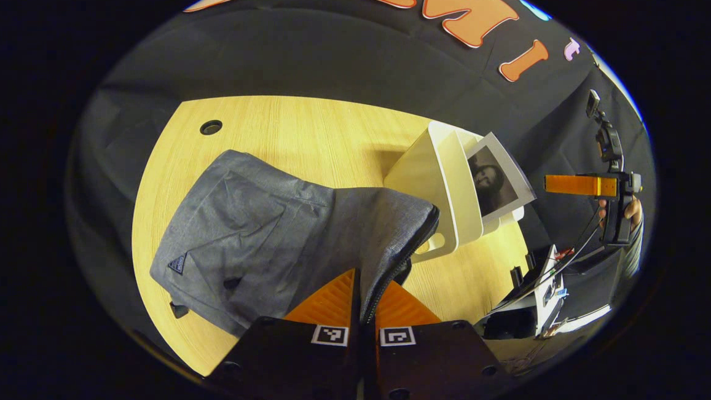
the grey schoolbag at column 263, row 236 range from camera (millimeters) ... 280
the bookshelf at column 444, row 193 range from camera (millimeters) ... 289
the spot at column 283, row 200 range from camera (millimeters) ... 316
the spot at column 282, row 274 range from camera (millimeters) ... 266
